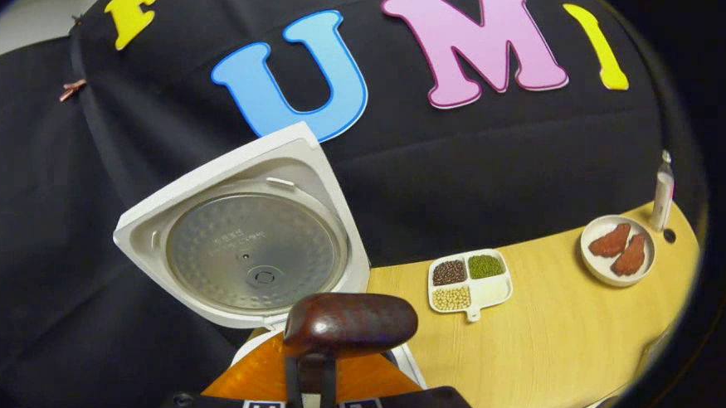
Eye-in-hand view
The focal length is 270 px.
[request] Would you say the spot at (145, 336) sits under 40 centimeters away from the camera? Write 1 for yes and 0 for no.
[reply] 0
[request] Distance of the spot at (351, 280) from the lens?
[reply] 29.1 centimeters
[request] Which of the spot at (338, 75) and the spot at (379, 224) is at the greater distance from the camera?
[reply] The spot at (379, 224)
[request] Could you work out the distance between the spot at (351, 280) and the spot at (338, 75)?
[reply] 46.6 centimeters
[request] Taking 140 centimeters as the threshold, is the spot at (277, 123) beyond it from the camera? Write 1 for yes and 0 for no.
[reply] 0
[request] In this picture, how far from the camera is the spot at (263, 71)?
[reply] 51.0 centimeters
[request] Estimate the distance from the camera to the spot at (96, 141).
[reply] 53.2 centimeters
